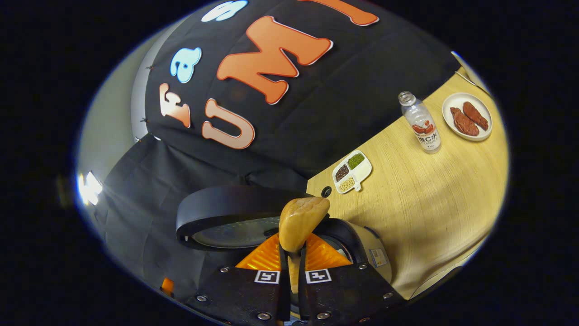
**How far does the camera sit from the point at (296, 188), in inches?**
32.8 inches

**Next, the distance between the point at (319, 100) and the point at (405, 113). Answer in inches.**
12.7 inches

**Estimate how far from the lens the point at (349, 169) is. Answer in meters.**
0.533 meters

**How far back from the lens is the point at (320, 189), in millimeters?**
662 millimeters

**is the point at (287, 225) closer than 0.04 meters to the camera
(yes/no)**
no

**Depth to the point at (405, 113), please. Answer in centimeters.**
22.8 centimeters

